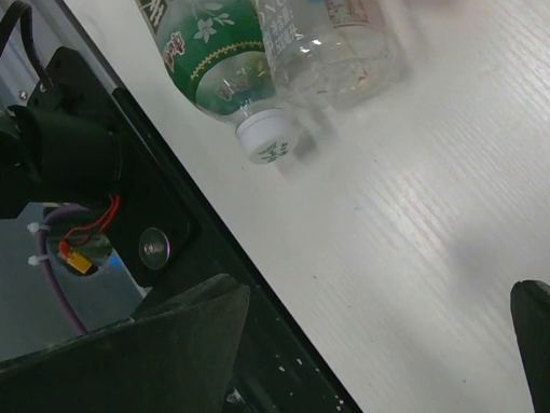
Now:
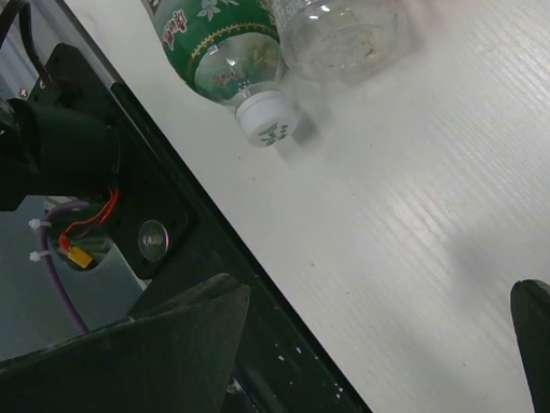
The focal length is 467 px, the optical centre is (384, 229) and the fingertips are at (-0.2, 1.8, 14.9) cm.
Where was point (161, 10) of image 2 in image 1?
[160, 31]
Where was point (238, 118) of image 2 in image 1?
[239, 136]
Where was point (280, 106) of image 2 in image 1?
[280, 125]
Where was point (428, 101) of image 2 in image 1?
[429, 121]
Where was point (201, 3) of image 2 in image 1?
[197, 25]
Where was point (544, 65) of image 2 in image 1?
out of view
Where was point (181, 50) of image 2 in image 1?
[181, 71]
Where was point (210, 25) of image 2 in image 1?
[207, 46]
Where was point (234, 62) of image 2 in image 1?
[234, 80]
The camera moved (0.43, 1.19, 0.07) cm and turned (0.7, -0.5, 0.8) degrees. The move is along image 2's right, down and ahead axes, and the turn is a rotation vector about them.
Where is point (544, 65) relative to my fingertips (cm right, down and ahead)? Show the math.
Match in image 1: out of view, so can't triangulate
Depth by eye ≈ 22.9 cm
Right of the camera = (x - centre x) · depth / focal length = (544 - 384) · 22.9 / 467 = 7.8 cm
Down from the camera = (y - centre y) · depth / focal length = (65 - 229) · 22.9 / 467 = -8.0 cm
From the fingertips = (right, down, depth) - fingertips = (7.8, -8.0, 22.9) - (-0.2, 1.8, 14.9) = (8.0, -9.8, 8.0) cm
Between the fingers? no
